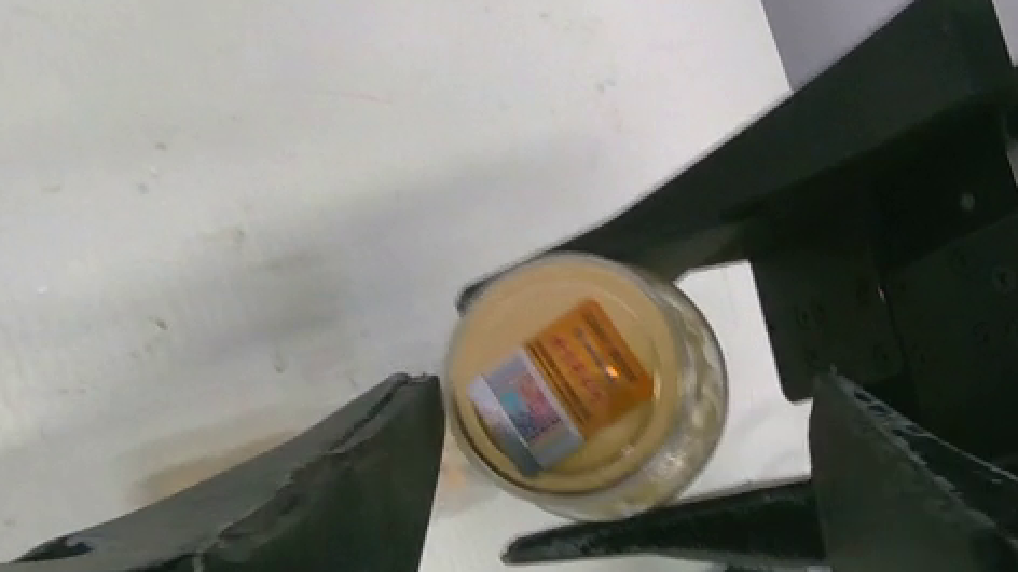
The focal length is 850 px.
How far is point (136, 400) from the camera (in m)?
0.276
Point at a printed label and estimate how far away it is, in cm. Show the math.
Position in the image: (574, 376)
Edge pixels: (491, 437), (626, 343)
Apparent size = sqrt((626 - 491)^2 + (437 - 343)^2) = 165 px
True size ≈ 2.6 cm
Depth = focal length * true size / apparent size = 850 * 2.6 / 165 = 13.4 cm
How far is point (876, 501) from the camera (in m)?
0.104
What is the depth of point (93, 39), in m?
0.284
